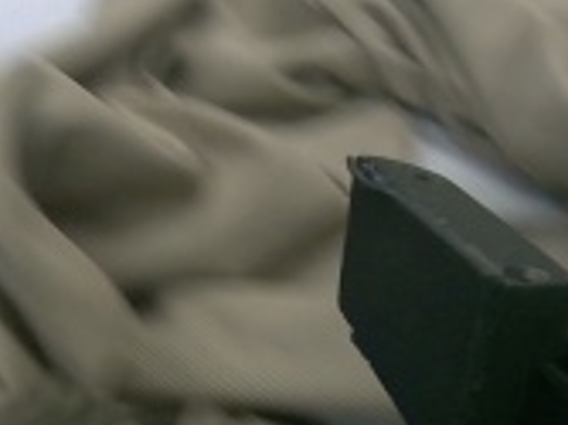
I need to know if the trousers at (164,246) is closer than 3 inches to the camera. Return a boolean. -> False
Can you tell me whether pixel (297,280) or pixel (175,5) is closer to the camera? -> Pixel (297,280).
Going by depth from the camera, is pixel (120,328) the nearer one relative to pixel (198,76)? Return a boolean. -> True
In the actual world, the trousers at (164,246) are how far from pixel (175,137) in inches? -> 1.4 inches.
